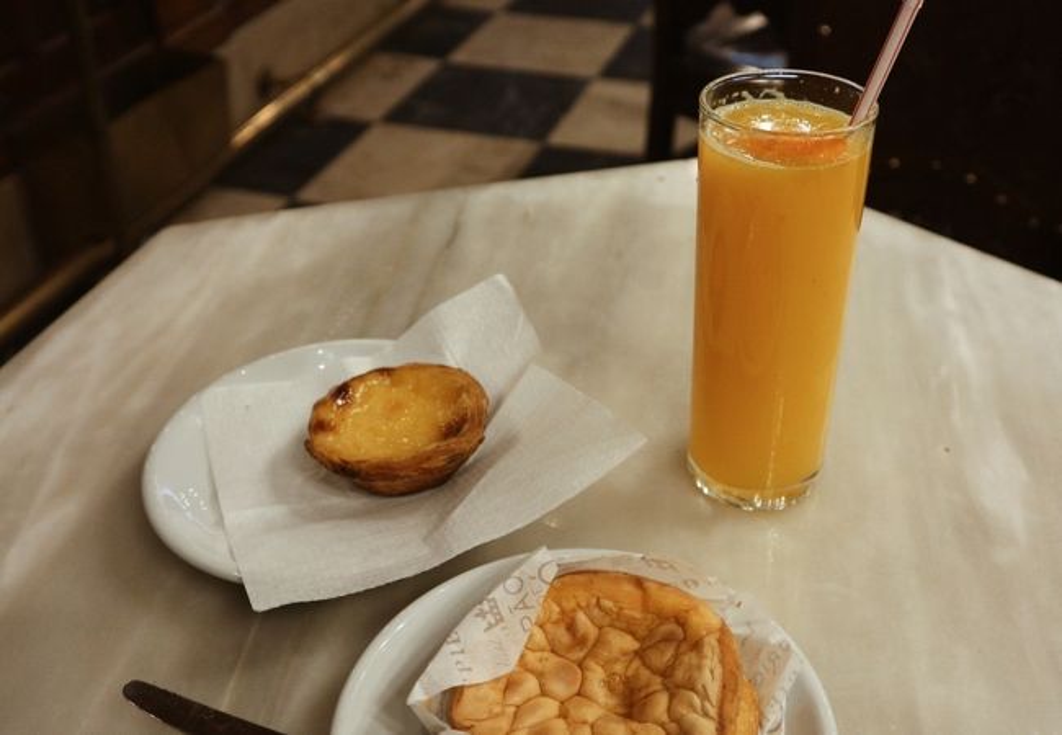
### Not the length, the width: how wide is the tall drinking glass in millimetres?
53

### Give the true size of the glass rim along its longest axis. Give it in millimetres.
63

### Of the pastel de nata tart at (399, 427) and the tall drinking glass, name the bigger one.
tall drinking glass

